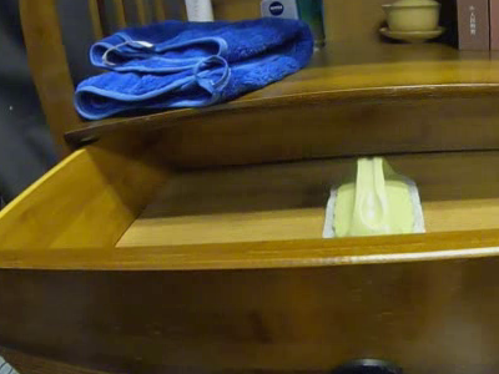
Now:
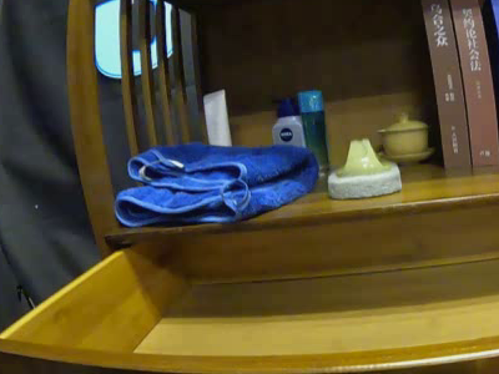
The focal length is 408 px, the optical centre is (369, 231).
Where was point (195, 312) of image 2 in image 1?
[173, 209]
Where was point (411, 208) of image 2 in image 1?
[416, 92]
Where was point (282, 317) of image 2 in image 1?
[268, 213]
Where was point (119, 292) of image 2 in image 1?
[87, 189]
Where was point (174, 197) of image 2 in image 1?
[140, 81]
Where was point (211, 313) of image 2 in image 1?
[188, 210]
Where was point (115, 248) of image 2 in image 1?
[77, 146]
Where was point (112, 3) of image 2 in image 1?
out of view
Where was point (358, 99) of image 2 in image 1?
out of view
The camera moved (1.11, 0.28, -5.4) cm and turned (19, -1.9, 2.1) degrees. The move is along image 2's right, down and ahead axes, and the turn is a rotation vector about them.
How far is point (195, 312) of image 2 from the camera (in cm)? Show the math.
Match in image 1: (173, 209)
Lens distortion: too large to triangulate
Depth by eye: about 42.5 cm
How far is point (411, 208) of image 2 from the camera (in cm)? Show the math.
Match in image 1: (416, 92)
Lens distortion: too large to triangulate
Depth by eye: about 34.4 cm
